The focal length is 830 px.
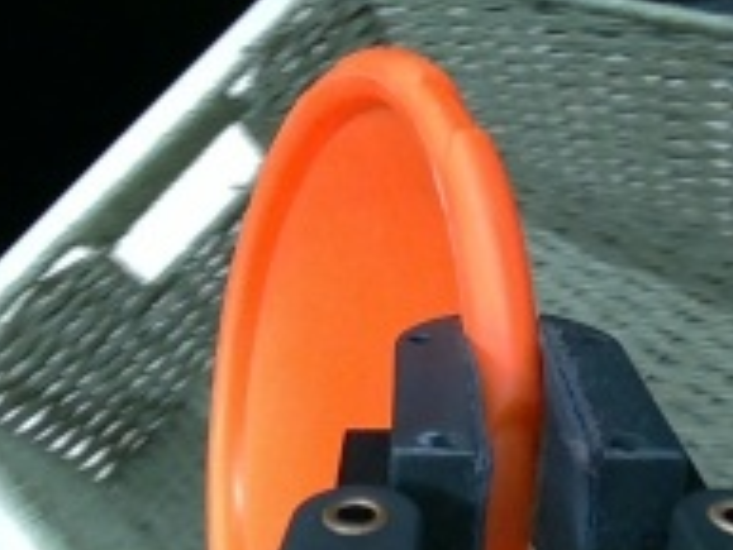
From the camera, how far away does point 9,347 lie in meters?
0.344

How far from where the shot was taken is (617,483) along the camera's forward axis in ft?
0.240

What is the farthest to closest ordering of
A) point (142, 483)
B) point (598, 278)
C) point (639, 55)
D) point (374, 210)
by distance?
point (142, 483) > point (598, 278) > point (639, 55) > point (374, 210)

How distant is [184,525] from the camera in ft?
1.232

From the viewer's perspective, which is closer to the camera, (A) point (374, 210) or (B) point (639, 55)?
(A) point (374, 210)

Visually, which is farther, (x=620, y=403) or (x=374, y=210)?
(x=374, y=210)

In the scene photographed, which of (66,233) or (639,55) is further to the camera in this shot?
(66,233)

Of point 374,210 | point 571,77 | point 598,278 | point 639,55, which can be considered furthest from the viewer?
point 598,278

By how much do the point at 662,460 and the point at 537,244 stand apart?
32.0 centimetres

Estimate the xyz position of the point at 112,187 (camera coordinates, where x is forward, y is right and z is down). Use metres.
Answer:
(0.355, -0.106, -0.036)

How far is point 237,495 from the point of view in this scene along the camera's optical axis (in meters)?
0.234

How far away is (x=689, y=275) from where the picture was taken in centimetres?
34.5

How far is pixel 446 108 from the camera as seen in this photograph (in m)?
0.127

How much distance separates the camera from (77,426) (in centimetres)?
38.0

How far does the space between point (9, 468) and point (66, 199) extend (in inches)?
12.62

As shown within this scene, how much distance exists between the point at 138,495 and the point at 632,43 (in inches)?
11.67

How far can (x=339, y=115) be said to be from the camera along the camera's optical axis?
195 mm

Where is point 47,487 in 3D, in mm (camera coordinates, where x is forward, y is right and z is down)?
(307, -118, 79)

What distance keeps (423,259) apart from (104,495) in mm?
263

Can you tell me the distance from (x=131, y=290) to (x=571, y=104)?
8.19 inches

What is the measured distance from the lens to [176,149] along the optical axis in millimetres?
362

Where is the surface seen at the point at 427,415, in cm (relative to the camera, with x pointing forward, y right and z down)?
(8.1, 0.6, 1.4)

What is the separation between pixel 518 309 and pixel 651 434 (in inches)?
0.94
